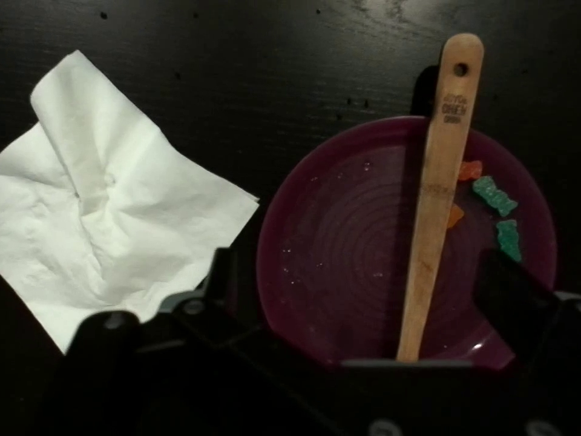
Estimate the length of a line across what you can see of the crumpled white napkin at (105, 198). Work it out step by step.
Actual span ≈ 15.4 cm
Edge pixels: (22, 300), (161, 131)
Span in the image = √((161 - 22)² + (300 - 131)²) = 219 px
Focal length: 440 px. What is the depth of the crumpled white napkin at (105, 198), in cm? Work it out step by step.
Distance = focal length · actual span / span in the image = 440 · 15.4 / 219 = 30.9 cm
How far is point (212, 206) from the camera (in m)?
0.284
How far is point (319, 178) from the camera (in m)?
0.291
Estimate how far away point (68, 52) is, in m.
0.288
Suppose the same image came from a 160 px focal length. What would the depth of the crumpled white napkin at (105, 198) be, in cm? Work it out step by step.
Distance = focal length · actual span / span in the image = 160 · 15.4 / 219 = 11.3 cm
